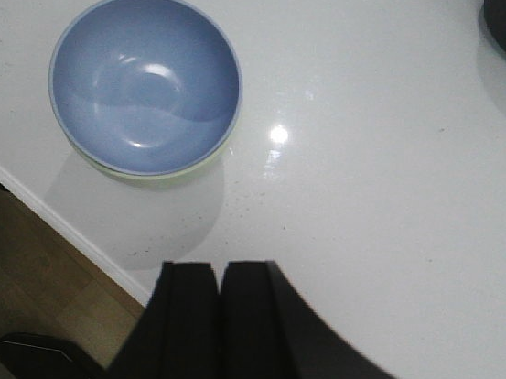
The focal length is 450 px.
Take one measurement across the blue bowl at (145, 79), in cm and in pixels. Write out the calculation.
Real span: about 13.4 cm
Edge pixels: (48, 85), (240, 85)
Apparent span = 240 - 48 = 192 px
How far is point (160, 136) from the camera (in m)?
0.367
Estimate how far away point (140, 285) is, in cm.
33.0
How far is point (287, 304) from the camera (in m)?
0.093
